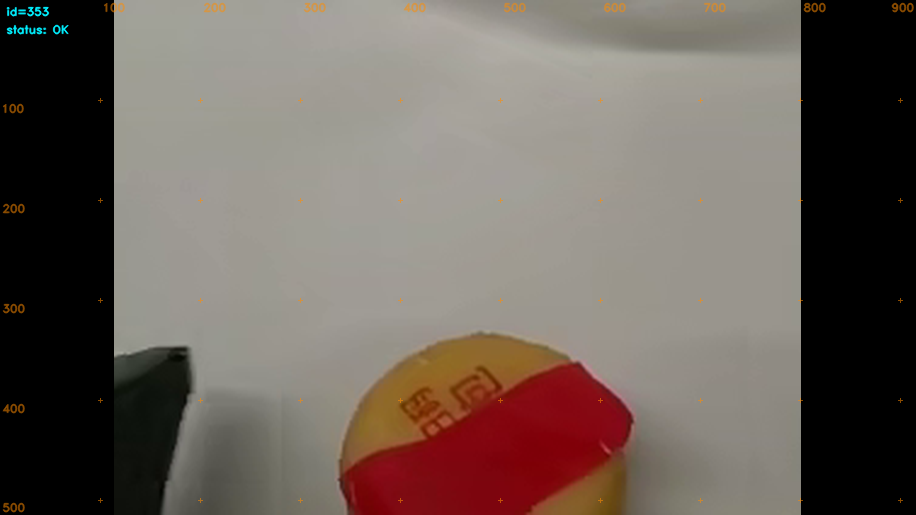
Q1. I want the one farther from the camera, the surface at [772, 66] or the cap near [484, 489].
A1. surface at [772, 66]

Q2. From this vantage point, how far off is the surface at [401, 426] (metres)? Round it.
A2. 0.09

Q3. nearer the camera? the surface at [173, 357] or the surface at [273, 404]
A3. surface at [173, 357]

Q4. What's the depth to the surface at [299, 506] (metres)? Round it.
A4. 0.11

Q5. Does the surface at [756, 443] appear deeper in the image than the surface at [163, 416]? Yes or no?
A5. Yes

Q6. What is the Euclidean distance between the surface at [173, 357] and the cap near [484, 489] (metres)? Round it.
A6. 0.03

